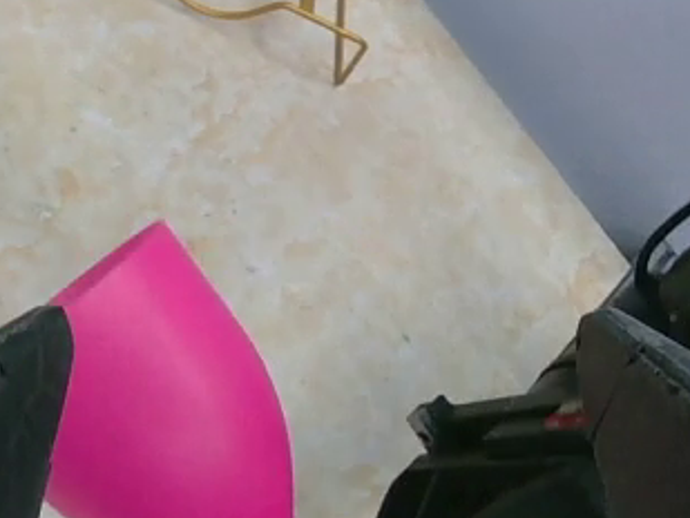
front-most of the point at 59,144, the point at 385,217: point at 59,144
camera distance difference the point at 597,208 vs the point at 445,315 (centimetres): 23
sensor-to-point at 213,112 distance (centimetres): 57
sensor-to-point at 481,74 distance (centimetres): 79
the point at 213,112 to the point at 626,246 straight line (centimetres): 46
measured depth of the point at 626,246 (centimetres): 85
